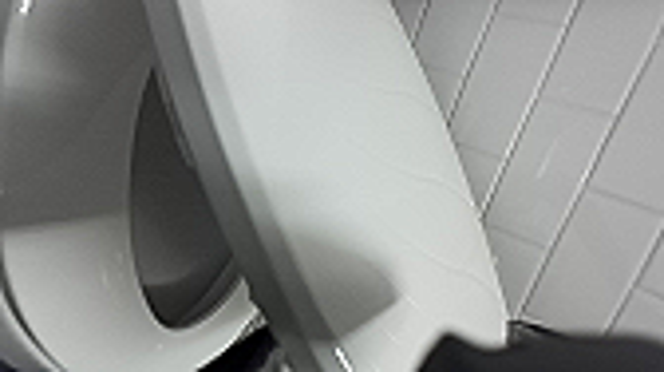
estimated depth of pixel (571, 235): 0.405 meters
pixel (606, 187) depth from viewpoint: 0.383 meters
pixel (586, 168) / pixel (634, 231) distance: 0.081 meters
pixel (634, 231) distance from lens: 0.376 meters
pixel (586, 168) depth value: 0.391 meters
